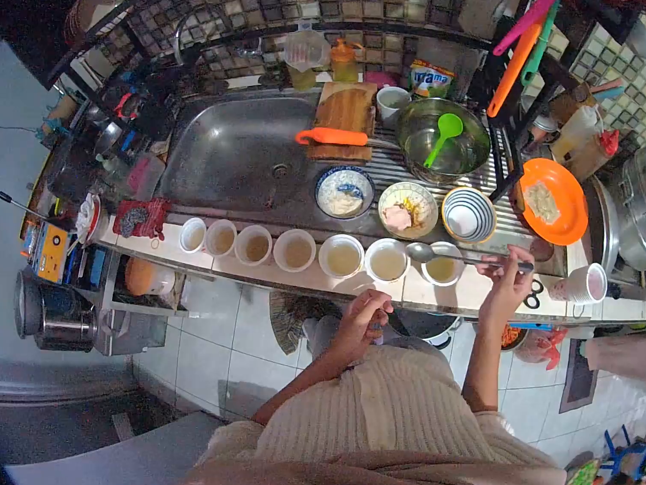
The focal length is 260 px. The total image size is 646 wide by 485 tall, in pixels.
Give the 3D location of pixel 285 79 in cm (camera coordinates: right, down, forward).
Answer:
(-11.7, -47.0, 65.2)

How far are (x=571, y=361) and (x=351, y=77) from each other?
1933 mm

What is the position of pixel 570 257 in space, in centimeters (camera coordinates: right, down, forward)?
(57.8, 3.2, 41.2)

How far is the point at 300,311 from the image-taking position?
4.371 feet

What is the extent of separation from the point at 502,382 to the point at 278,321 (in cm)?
133.6

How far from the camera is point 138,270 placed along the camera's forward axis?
1196mm

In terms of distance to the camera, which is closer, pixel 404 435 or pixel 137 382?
pixel 404 435

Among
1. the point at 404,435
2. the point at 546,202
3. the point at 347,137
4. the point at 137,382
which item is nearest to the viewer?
the point at 404,435

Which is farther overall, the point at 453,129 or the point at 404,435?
the point at 453,129

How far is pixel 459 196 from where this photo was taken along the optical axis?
46.4cm

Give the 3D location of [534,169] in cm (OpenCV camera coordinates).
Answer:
(48.7, -17.6, 45.2)

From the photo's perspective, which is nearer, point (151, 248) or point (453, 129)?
point (453, 129)

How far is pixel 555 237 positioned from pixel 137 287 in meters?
1.729

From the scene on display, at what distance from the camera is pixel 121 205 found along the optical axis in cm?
61.4

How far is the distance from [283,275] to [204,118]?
0.628 meters

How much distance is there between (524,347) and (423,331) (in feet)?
2.209

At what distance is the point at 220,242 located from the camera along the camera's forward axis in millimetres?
466

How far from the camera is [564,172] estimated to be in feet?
1.348

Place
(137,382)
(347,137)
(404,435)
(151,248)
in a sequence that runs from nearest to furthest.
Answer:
(404,435)
(347,137)
(151,248)
(137,382)

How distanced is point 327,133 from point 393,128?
20.8 cm

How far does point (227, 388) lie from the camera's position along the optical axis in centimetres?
129.7

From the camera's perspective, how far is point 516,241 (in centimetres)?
45.5

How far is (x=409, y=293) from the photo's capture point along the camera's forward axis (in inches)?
18.18
